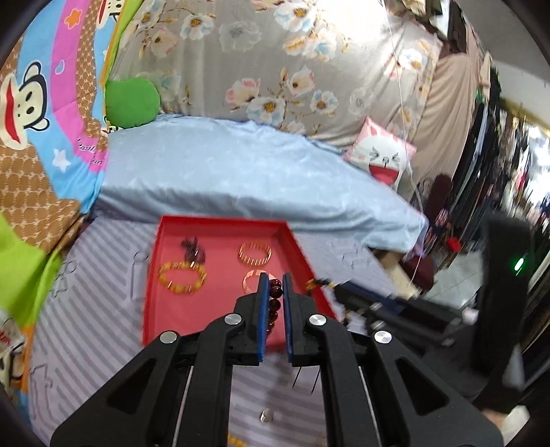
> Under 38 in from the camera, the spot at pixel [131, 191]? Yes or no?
Yes
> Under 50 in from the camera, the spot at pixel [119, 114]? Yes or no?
Yes
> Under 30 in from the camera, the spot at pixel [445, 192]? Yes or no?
No
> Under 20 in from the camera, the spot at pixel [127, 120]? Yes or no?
No
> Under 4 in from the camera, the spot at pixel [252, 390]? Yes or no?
No
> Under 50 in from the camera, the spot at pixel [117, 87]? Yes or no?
Yes
